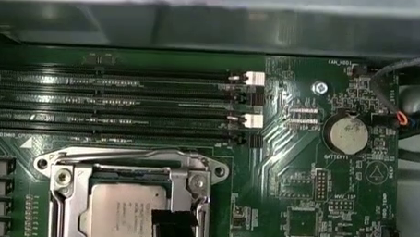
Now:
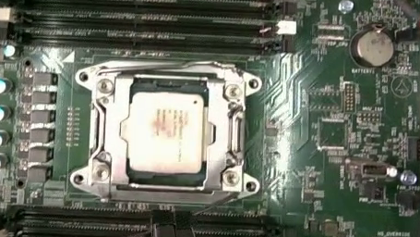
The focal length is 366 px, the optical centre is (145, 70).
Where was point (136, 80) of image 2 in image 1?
[95, 169]
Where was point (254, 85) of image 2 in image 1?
[220, 173]
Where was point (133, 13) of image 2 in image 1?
[93, 96]
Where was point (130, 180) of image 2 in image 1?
out of view
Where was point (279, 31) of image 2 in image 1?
[245, 124]
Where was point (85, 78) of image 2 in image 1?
[44, 164]
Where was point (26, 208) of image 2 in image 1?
out of view
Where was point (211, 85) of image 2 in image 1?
[174, 176]
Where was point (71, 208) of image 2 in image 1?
out of view
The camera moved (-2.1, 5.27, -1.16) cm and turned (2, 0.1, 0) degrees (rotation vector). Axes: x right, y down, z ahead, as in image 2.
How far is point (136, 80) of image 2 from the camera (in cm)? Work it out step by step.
Same point in image 1: (95, 169)
Lens distortion: small
With the camera's turn undone = (95, 169) rotated by (-2, -0.1, 0) degrees = (94, 183)
Shift in y = 183 - 80 = 103 px
Pixels from centre = 183 - 70 = 113 px
Depth = (focal length * move down - pixels from centre * move ahead) / shift = (366 * 5.27 - 113 * (-1.16)) / 103 = (1928.82 - (-131.08)) / 103 = 2059.9 / 103 = 20.0 cm
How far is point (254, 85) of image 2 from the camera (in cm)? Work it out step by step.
Same point in image 1: (220, 173)
Lens distortion: small
With the camera's turn undone = (220, 173) rotated by (-2, -0.1, 0) degrees = (220, 187)
Shift in y = 187 - 85 = 102 px
Pixels from centre = 187 - 70 = 117 px
Depth = (focal length * move down - pixels from centre * move ahead) / shift = (366 * 5.27 - 117 * (-1.16)) / 102 = (1928.82 - (-135.72)) / 102 = 2064.54 / 102 = 20.2 cm
